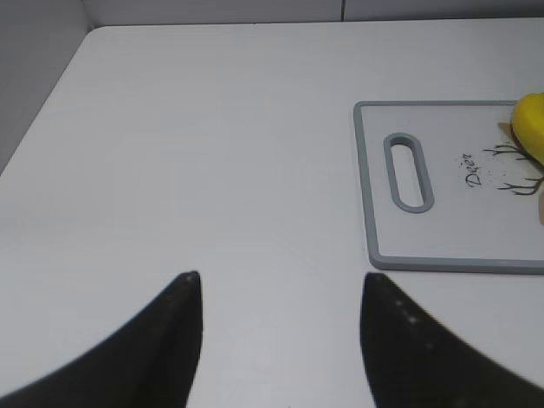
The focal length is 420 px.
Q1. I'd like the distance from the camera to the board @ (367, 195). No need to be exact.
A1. Close to 17 in.

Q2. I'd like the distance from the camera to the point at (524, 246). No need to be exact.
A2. Close to 15 in.

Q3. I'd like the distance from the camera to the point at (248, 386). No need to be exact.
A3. Close to 13 in.

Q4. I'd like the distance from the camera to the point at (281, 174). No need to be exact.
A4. Close to 18 in.

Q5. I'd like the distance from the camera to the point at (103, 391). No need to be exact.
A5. Close to 3 in.

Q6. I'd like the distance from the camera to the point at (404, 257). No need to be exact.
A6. Close to 15 in.

